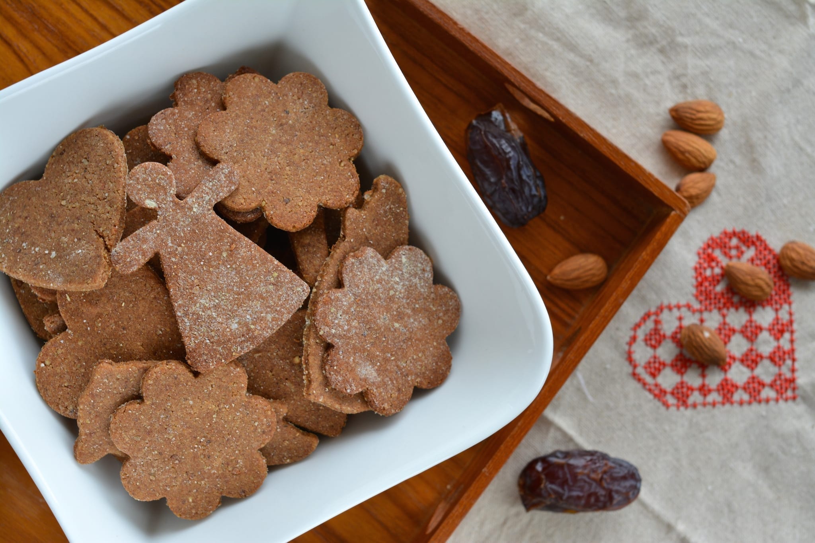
how far between the angel-shaped cookie located at (209,266) and the wrinkled date located at (505,168)
(in cm) Reply in plain English. -> approx 12.3 cm
Taking depth into account, what's the distance between point (12,423) and the whole almond located at (689,150) in cm? Reply in plain English. -> Close to 27.5 cm.
Q: distance between point (249,388) and point (600,220) in cm? Reply in plain English. -> The distance is about 15.0 cm.
For the whole almond located at (689,150) and the angel-shaped cookie located at (209,266), whose distance to the camera is larger? Reply in plain English. -> That would be the whole almond.
